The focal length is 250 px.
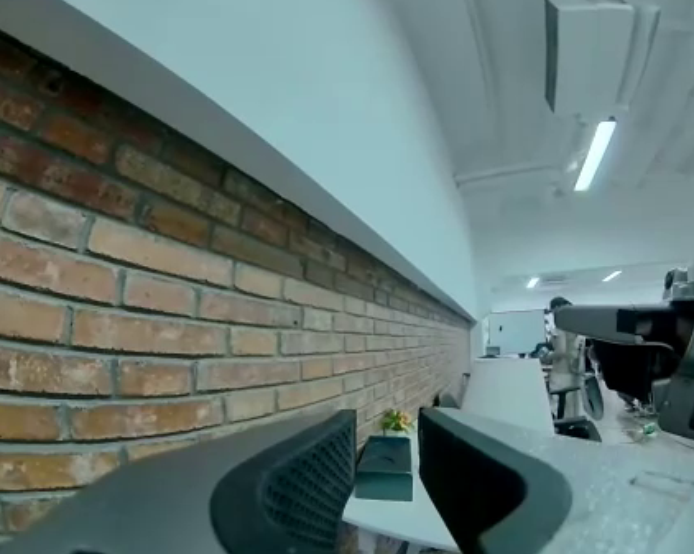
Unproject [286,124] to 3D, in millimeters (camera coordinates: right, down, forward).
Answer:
(-106, -253, 384)

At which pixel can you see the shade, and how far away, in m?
(507,392), 0.390 m

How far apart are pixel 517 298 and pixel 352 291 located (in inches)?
204.25

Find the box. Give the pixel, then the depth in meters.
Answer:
(385, 469), 0.521 meters

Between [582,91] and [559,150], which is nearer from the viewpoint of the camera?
[582,91]

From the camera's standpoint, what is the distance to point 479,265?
3633 millimetres

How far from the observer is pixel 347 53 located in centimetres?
56.9

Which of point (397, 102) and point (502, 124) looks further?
point (502, 124)

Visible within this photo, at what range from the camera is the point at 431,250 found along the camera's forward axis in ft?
3.71

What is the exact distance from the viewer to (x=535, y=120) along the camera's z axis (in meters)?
1.82

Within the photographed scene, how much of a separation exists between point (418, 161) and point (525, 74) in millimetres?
1620

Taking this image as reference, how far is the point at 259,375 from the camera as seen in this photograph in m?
0.47

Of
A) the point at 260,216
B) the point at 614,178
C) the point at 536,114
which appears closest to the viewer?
the point at 260,216

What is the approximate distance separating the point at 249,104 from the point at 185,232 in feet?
0.72

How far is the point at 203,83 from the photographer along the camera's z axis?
0.846 feet

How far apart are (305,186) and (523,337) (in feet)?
17.37

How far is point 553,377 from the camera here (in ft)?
6.09

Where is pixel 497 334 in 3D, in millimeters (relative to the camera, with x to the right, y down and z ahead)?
(3037, 1187, 4425)

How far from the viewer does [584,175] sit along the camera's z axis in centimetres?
205.9
